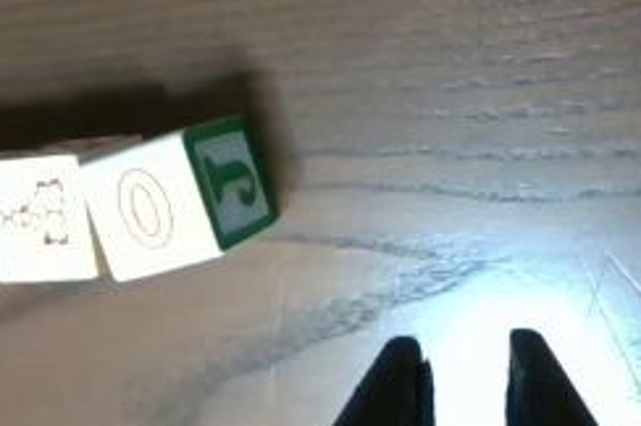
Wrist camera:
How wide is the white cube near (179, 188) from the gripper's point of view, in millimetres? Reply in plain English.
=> A grasp on the white cube near (179, 188) requires a jaw opening of about 41 mm.
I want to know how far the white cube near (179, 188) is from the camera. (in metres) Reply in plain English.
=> The camera is separated from the white cube near (179, 188) by 0.19 m.
